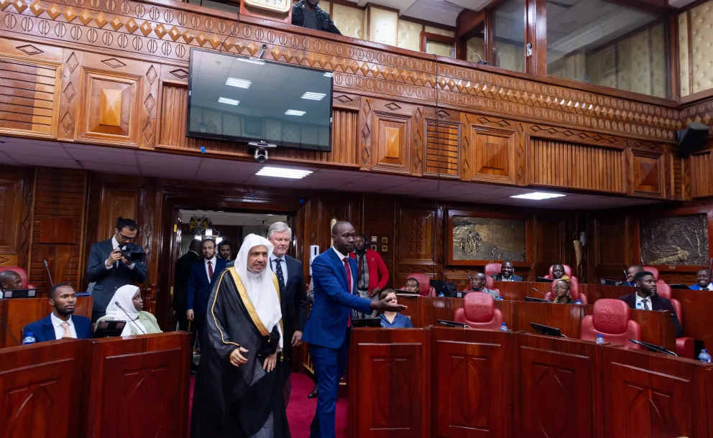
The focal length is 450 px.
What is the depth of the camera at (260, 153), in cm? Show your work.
Opposite edges: (247, 145), (276, 145)
Real size ~ 32.9 cm
Size in pixels = 276 - 247 = 29 px
Distance from the camera = focal length * real size / size in pixels = 450 * 32.9 / 29 = 510.5 cm
